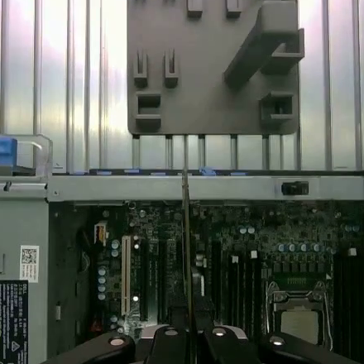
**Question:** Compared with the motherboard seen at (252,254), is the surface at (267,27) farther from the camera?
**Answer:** No

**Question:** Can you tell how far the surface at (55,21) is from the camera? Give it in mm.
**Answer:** Approximately 391 mm

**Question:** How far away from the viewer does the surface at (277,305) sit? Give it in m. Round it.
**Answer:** Approximately 0.38 m

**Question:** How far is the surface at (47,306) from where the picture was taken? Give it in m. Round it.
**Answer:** Approximately 0.22 m

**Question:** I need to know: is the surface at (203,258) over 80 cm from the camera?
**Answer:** No

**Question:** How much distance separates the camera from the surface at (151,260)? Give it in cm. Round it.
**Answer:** Approximately 37 cm

